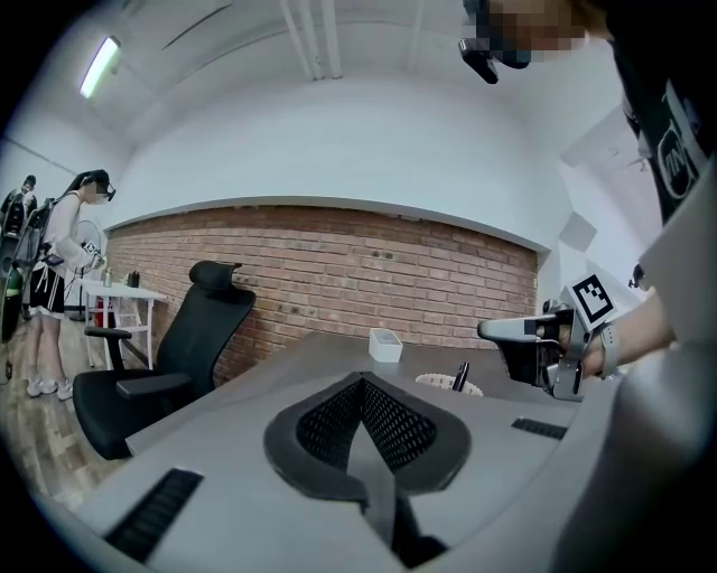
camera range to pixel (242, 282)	0.904 m
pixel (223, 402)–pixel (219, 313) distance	0.691 m
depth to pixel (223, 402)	0.202 m
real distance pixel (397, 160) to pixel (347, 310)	0.869 m
